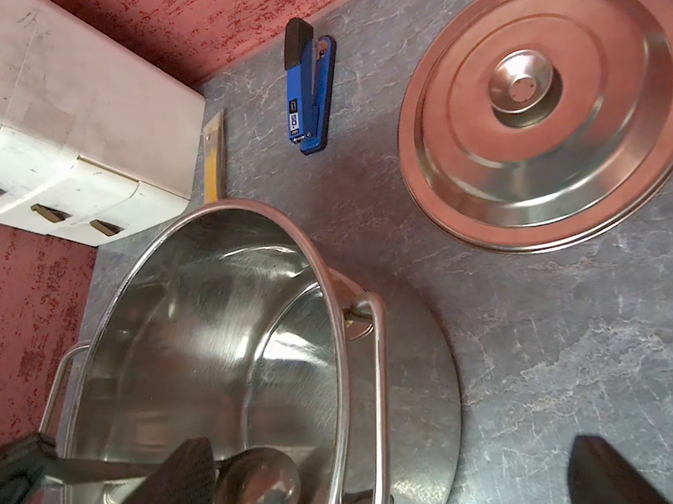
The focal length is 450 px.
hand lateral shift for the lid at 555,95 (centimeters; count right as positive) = 13.9
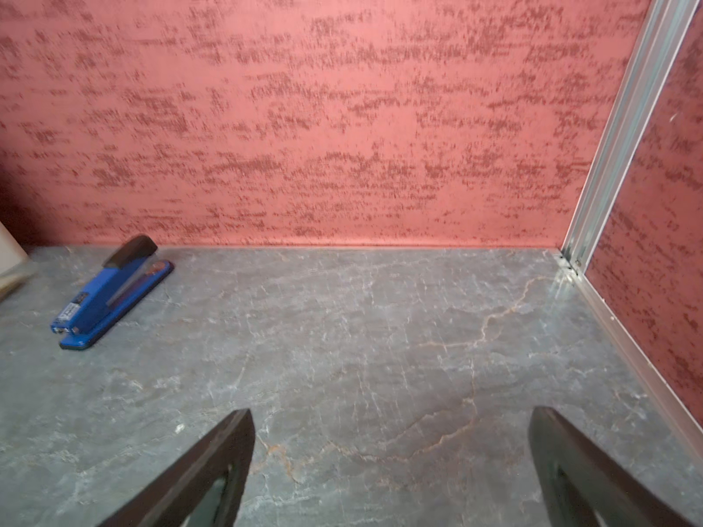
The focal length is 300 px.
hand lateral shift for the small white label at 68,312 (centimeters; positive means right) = -36.4
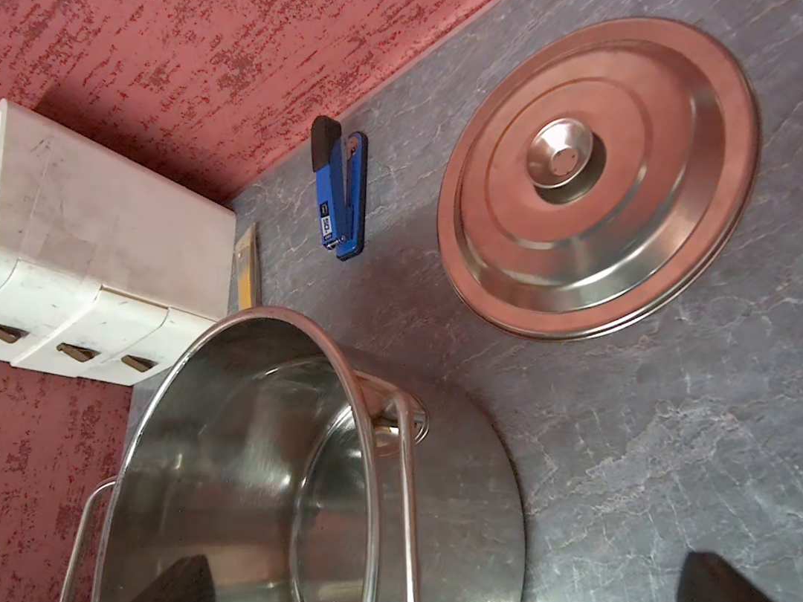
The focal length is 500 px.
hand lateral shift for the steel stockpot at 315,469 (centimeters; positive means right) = -11.9
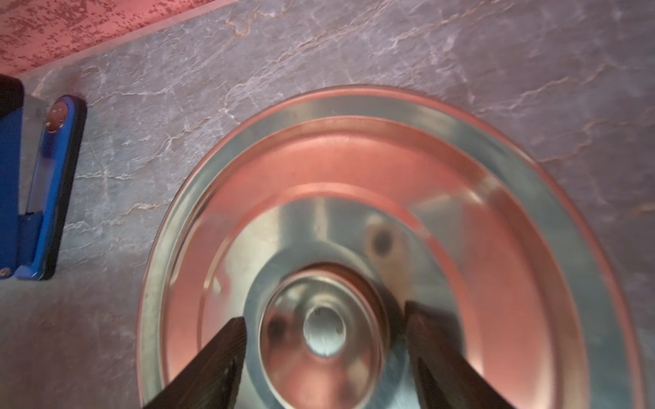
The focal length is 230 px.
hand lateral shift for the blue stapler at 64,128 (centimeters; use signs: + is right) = -23.4
